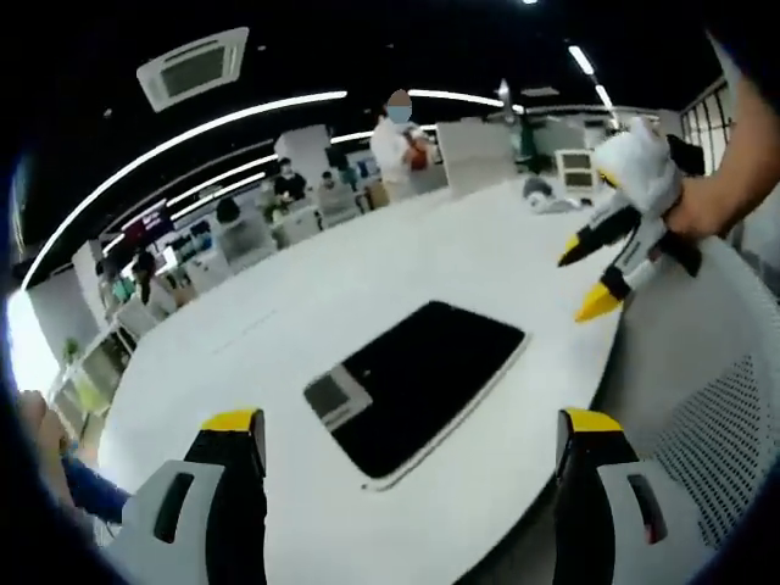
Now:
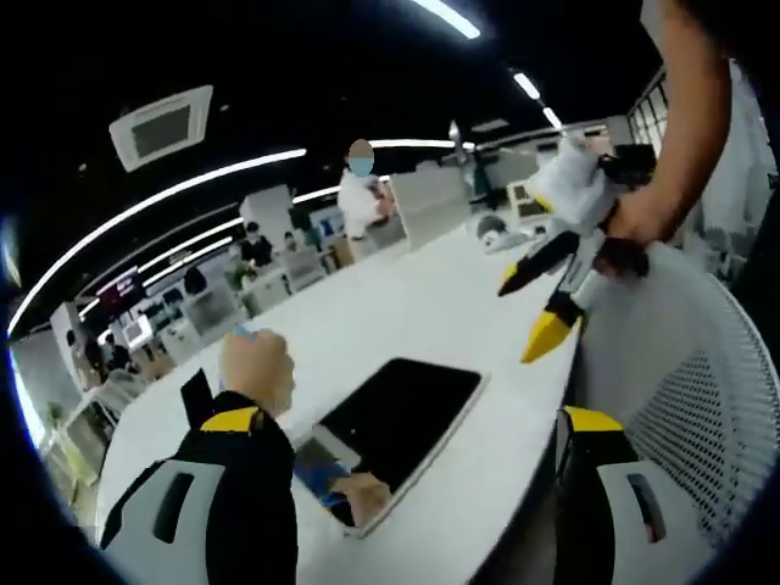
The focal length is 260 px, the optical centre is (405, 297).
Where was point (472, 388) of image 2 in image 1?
[514, 345]
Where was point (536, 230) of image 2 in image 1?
[582, 201]
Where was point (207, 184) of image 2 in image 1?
[242, 122]
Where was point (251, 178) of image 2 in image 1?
[289, 116]
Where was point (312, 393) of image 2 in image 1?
[340, 331]
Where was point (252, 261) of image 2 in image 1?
[286, 193]
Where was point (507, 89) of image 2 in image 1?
[561, 59]
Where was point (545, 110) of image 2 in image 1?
[597, 87]
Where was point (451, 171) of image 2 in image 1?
[497, 128]
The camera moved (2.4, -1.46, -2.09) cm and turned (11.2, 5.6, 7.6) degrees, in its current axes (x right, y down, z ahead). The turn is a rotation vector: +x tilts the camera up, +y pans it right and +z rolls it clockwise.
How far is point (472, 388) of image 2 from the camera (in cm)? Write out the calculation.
Same point in image 1: (514, 345)
Lens distortion: too large to triangulate
Estimated depth ≈ 28.3 cm
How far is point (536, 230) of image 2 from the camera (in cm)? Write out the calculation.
Same point in image 1: (582, 201)
Lens distortion: too large to triangulate
Estimated depth ≈ 83.3 cm
